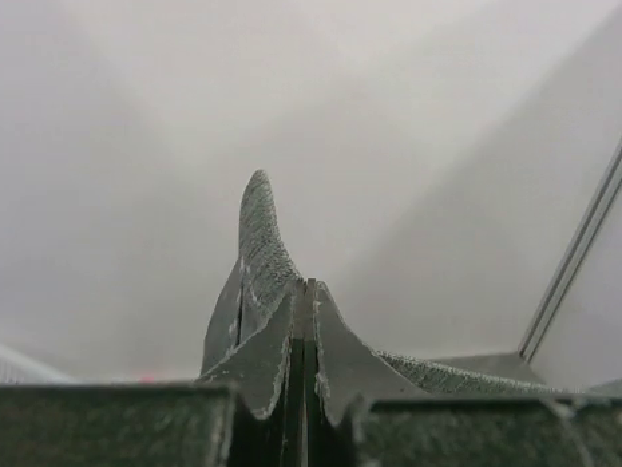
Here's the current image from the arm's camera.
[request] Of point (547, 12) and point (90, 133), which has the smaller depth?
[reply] Point (90, 133).
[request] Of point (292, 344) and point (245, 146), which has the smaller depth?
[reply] Point (292, 344).
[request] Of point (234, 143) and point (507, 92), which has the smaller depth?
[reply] Point (234, 143).
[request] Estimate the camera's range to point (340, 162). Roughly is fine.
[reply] 76 cm.
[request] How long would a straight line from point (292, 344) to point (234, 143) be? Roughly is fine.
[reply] 61 cm.
